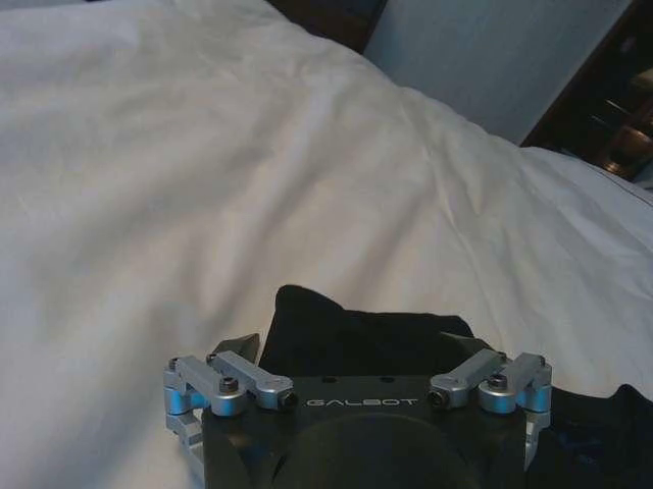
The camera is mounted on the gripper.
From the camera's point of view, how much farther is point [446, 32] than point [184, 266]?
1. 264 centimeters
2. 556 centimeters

1.

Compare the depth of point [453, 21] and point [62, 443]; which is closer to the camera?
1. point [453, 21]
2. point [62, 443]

2.

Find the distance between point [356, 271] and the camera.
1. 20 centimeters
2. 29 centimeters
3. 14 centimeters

2.

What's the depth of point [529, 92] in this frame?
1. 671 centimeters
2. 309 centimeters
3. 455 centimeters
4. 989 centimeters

2.

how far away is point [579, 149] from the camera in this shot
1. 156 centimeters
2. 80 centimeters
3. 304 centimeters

3.

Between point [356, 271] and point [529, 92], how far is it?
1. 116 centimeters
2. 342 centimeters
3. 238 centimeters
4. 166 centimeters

2.

